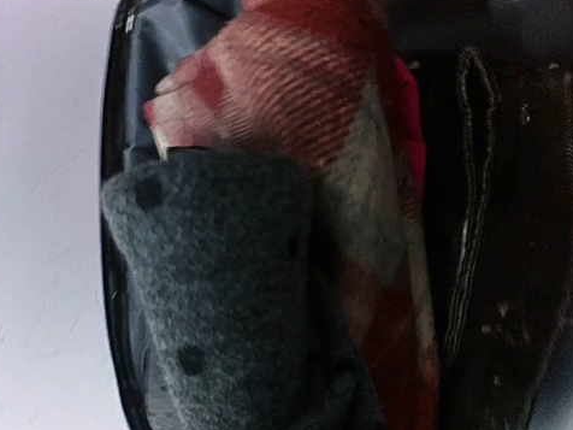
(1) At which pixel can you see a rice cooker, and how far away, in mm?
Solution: I don't see any rice cooker in this image.
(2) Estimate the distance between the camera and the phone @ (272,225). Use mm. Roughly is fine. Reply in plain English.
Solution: I can't spot any phone.
